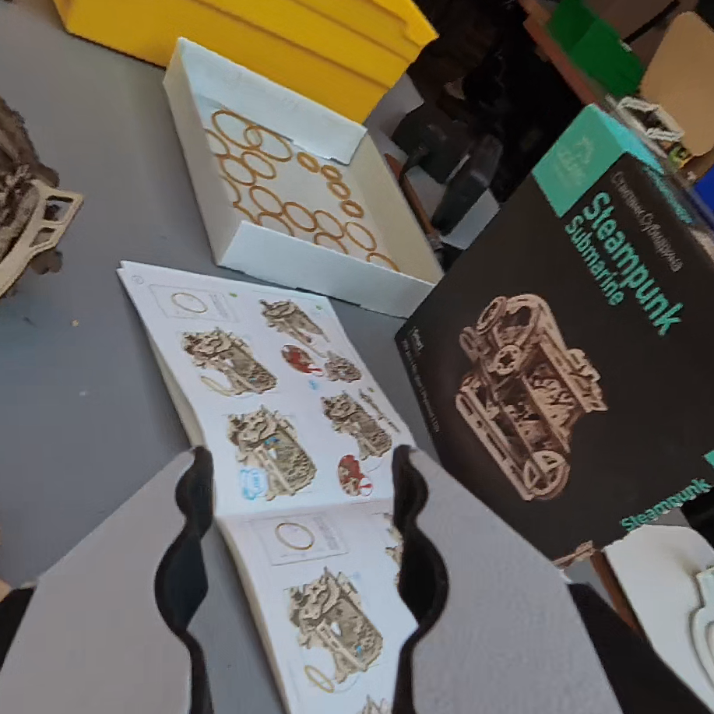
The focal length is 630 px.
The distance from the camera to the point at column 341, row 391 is 36.0 cm.
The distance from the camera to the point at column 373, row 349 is 43.2 cm.
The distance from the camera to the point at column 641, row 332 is 30.3 cm.
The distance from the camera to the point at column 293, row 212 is 48.6 cm.
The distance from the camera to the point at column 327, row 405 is 34.0 cm.
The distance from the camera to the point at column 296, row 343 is 36.9 cm.
